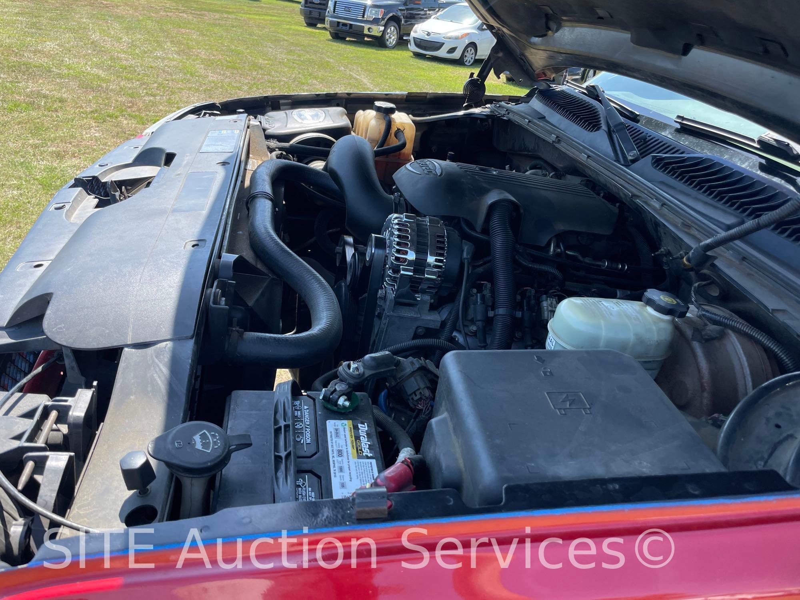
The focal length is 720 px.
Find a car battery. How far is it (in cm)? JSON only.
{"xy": [297, 448], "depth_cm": 88.5}
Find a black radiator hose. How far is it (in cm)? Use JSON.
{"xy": [290, 275], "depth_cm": 119.1}
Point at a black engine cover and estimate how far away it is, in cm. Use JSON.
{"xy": [501, 184], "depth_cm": 131.4}
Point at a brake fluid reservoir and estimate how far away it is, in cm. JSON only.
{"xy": [617, 326], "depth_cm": 101.6}
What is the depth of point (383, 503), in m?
0.68
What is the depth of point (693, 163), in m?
1.30
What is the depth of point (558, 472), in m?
0.76
